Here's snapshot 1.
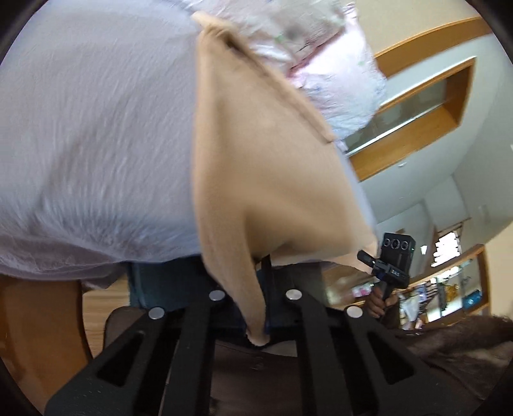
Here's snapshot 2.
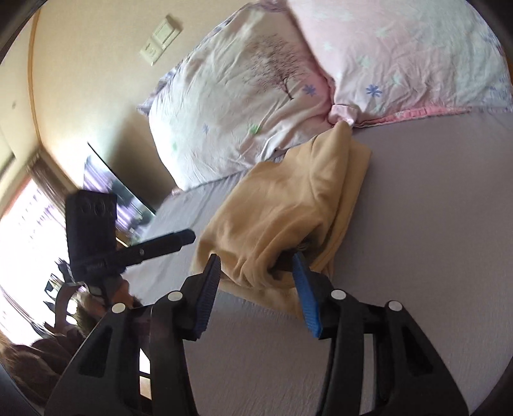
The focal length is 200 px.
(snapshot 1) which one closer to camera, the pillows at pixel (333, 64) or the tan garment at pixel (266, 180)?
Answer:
The tan garment
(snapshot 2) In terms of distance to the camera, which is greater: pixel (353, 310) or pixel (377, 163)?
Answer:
Pixel (377, 163)
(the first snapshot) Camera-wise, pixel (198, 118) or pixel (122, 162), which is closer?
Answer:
Pixel (122, 162)
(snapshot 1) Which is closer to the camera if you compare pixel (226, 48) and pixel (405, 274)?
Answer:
Pixel (226, 48)
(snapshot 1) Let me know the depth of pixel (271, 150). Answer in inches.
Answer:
6.1in
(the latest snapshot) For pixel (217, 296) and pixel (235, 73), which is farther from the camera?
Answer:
Pixel (235, 73)
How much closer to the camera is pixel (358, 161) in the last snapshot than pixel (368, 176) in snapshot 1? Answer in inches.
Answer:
58.4in
